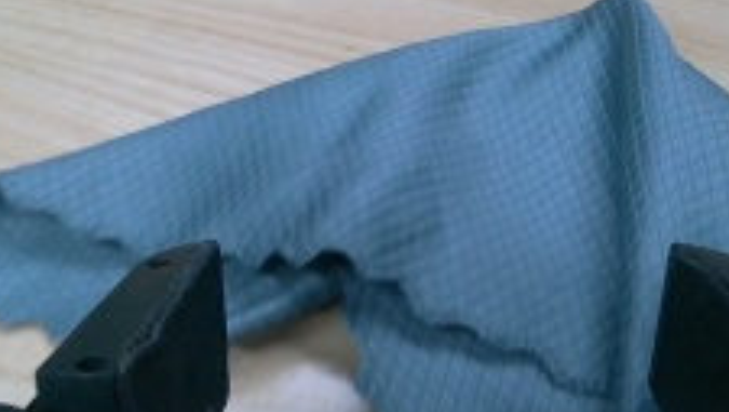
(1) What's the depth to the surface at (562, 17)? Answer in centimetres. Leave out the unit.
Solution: 17.8
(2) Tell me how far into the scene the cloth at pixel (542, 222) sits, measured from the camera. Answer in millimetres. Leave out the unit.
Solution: 139
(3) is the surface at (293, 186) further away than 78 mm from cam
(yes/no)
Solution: yes
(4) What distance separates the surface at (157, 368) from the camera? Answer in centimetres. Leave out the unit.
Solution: 7.3
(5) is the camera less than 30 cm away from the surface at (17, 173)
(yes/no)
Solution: yes
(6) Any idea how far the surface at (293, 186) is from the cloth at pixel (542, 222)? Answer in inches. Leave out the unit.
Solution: 2.0
